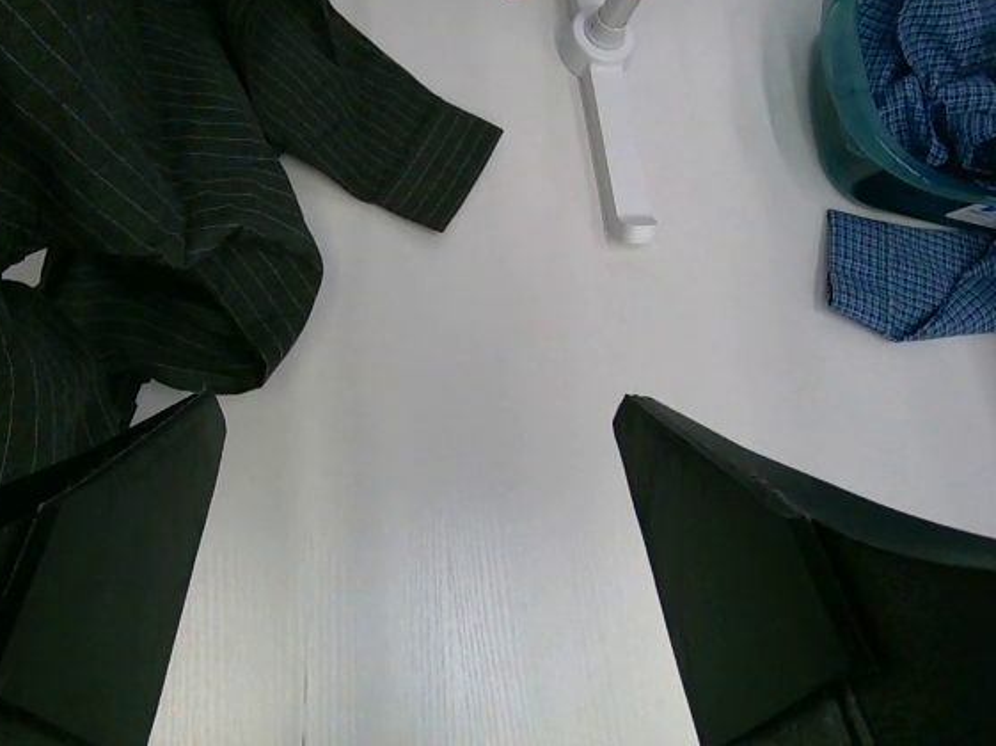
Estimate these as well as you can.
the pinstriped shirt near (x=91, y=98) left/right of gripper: Left
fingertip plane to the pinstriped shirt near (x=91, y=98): 0.156 meters
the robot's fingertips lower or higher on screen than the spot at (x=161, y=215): Lower
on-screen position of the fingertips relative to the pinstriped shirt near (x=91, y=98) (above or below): Below
